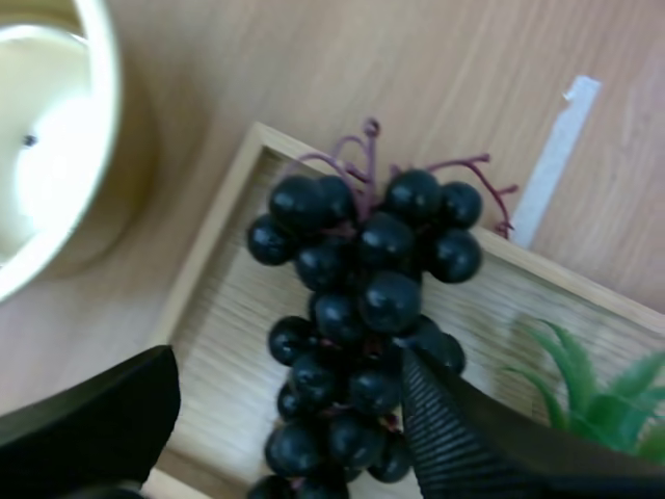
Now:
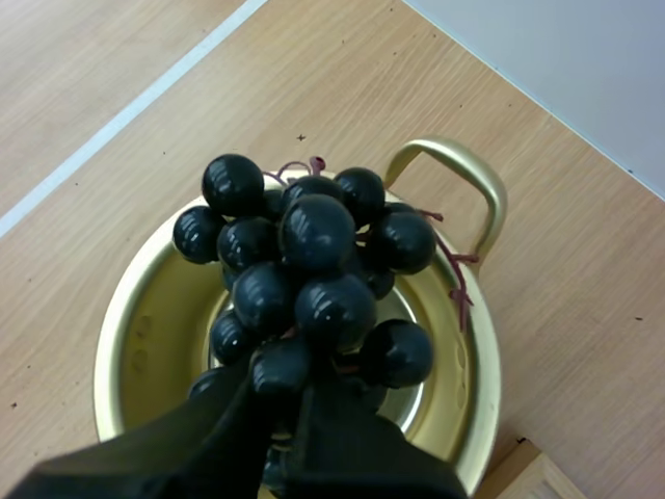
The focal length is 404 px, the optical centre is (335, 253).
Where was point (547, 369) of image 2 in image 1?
[267, 63]
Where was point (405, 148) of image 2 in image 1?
out of view
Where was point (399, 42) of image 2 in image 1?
out of view
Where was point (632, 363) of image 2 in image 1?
[343, 23]
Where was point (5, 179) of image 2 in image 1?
out of view
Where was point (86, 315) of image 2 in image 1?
out of view
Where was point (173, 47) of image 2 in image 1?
out of view
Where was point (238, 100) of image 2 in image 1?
out of view
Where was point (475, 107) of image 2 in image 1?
out of view
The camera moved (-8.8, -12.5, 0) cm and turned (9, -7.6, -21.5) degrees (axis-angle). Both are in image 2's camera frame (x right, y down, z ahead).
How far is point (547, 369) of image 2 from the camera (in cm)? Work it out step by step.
Same point in image 1: (267, 63)
Lens distortion: small
Corrected for the turn = (267, 63) rotated by (-9, 7.6, 21.5) degrees = (381, 134)
Shift in y = 134 - 369 = -235 px
Pixels from centre = 134 - 253 = -119 px
Depth = (focal length * move down - pixels from centre * move ahead) / shift = (404 * (-12.5) - (-119) * 0) / (-235) = (-5050 - 0) / (-235) = -5050 / (-235) = 21.5 cm
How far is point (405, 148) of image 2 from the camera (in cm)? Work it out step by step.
Same point in image 1: out of view, so can't triangulate
Estimated depth ~ 15.6 cm
